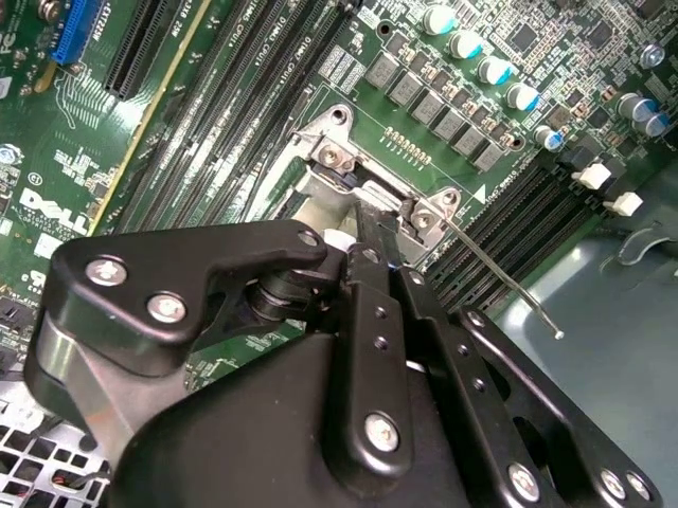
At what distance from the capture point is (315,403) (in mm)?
71

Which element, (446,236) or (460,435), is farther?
(446,236)

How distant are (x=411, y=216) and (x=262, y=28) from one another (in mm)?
87

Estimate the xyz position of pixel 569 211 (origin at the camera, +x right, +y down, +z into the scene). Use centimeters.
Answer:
(9.6, -1.7, 17.2)

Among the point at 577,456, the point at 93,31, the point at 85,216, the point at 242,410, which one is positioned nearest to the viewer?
the point at 242,410

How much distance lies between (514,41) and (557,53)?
0.055 ft

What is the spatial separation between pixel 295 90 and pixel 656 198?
151 millimetres

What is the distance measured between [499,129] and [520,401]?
10.1 centimetres

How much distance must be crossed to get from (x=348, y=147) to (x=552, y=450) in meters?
0.114

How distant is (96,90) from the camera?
146 millimetres

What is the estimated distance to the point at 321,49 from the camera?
141 mm

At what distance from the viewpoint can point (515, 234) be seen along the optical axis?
179 mm

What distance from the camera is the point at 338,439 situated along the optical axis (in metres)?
0.062

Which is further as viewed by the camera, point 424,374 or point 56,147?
point 56,147

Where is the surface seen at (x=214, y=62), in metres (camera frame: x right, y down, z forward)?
(-0.042, -0.064, 0.142)

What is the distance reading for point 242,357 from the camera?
0.694 feet

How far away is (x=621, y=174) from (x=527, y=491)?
141 millimetres

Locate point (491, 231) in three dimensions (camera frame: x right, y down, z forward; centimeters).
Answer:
(6.5, -0.9, 17.9)

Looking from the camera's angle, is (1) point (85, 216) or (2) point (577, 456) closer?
(2) point (577, 456)

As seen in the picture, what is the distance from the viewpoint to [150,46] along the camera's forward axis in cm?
13.3

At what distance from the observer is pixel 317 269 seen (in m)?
0.114

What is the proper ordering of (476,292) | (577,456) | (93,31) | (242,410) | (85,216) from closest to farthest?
(242,410)
(577,456)
(93,31)
(85,216)
(476,292)

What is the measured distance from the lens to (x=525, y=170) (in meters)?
0.167
